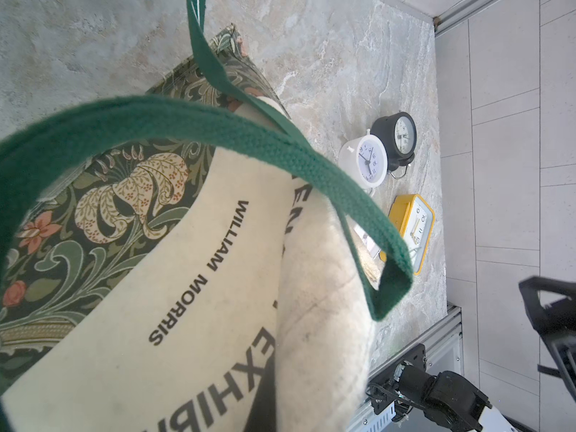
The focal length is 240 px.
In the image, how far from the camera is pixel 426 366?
58.0 cm

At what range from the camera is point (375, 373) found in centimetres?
50.6

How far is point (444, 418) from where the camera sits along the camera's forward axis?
1.397ft

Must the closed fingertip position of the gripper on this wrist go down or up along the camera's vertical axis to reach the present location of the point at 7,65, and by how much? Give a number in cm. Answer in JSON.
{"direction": "up", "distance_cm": 18.0}

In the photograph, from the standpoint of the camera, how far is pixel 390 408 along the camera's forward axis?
0.54m

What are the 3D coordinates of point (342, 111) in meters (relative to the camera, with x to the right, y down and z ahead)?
(0.099, -0.177, 0.446)

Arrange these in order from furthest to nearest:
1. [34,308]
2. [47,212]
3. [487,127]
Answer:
[487,127], [47,212], [34,308]

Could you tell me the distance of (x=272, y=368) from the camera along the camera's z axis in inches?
2.66

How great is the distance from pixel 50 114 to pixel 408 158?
1.766 feet

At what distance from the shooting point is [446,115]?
25.60 inches

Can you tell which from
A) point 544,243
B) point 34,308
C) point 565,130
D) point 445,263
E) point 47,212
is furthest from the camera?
point 445,263

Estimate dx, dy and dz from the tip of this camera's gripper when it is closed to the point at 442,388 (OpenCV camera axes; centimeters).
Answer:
(28.5, 24.1, 34.1)

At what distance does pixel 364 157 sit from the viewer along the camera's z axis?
1.456ft

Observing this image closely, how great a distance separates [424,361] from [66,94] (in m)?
0.78

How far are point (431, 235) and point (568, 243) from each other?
24.3 cm

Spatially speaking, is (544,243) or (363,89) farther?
(544,243)

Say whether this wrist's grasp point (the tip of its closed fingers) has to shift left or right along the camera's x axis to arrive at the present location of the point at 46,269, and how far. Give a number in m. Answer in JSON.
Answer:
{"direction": "left", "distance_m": 0.168}

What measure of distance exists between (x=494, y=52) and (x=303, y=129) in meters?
0.51

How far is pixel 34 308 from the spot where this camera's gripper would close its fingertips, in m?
0.17

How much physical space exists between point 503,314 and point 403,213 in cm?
39.0

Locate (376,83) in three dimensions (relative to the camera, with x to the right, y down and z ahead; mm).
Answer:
(178, -249, 497)

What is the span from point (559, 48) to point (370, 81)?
366mm

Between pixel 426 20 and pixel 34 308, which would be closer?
pixel 34 308

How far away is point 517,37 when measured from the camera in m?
0.53

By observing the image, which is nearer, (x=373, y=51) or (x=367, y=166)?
(x=367, y=166)

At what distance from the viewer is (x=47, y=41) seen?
23.0 centimetres

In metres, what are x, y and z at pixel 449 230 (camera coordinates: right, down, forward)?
(0.454, 0.038, 0.687)
